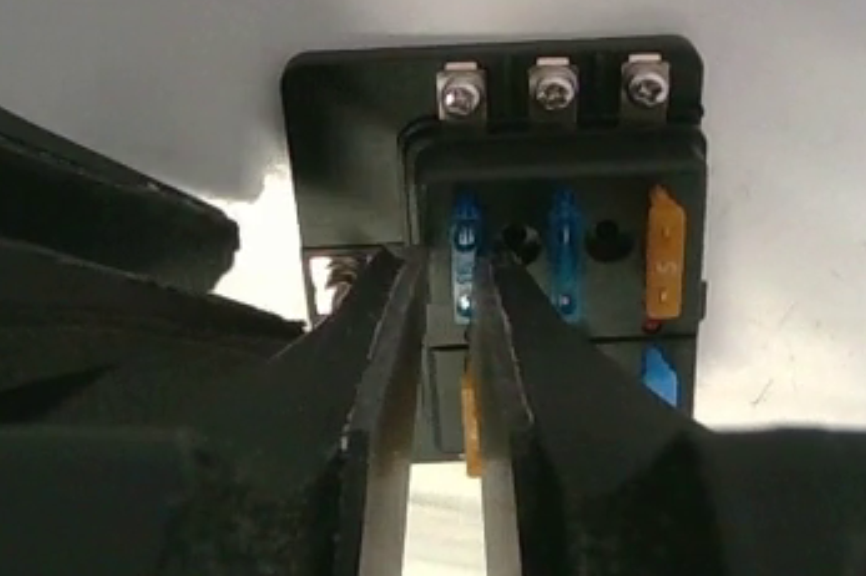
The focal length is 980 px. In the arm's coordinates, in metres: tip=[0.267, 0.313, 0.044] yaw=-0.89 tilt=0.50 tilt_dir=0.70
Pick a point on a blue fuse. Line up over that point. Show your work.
Blue fuse: pixel (565, 230)
Going straight down, the gripper lands at: (429, 239)
Offset right in the image ≈ 0.022 m
Offset up in the image ≈ 0.002 m
Image right, in the arm's axes = (cos(yaw), sin(yaw)) = (cos(-0.89), sin(-0.89)) = (0.629, -0.777)
Image up, in the arm's axes = (-sin(yaw), cos(yaw)) = (0.777, 0.629)
Move = offset right · image right + offset up · image up = 0.022 · (0.629, -0.777) + 0.002 · (0.777, 0.629) = (0.015, -0.016) m
New position = tip + move = (0.267, 0.313) + (0.015, -0.016) = (0.282, 0.297) m
Length of the move = √(0.015² + (-0.016)²) = 0.022 m
Lined up already (within 0.02 m)? 0.022 ≥ 0.02, so no
